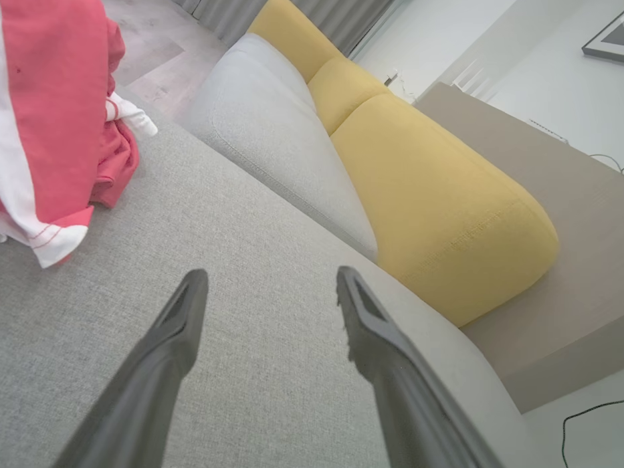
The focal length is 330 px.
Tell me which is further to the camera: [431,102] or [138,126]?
[431,102]

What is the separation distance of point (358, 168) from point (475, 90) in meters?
1.10

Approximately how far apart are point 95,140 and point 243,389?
197mm

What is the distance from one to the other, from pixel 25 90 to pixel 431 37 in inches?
102.61

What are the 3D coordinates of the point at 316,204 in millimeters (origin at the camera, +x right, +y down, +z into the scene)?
(8, -66, 753)

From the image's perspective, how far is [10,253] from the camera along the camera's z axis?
167 millimetres

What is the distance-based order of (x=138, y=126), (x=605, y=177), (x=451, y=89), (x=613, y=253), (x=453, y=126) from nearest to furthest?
(x=138, y=126) → (x=613, y=253) → (x=605, y=177) → (x=453, y=126) → (x=451, y=89)

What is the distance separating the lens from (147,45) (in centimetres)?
170.8

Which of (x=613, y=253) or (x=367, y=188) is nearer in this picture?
(x=613, y=253)

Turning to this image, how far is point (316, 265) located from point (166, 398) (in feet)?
1.18

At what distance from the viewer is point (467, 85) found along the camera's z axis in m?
1.94

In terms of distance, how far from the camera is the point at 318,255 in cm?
45.3

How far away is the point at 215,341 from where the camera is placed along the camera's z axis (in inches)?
9.26

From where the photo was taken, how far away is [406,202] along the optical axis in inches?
39.14

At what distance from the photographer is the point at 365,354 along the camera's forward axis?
84mm

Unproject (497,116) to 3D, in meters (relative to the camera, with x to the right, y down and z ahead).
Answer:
(0.743, -0.474, 1.425)

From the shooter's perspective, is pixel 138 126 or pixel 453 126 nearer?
pixel 138 126

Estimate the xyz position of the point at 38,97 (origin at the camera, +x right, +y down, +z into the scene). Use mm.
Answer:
(-151, -77, 163)

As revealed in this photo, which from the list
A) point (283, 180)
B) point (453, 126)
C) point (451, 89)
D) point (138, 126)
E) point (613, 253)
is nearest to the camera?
point (138, 126)

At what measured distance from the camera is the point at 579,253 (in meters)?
0.90

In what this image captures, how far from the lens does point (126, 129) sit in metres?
0.26

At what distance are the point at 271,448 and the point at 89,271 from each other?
17.4 cm

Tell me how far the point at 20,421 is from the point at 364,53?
358.2 cm
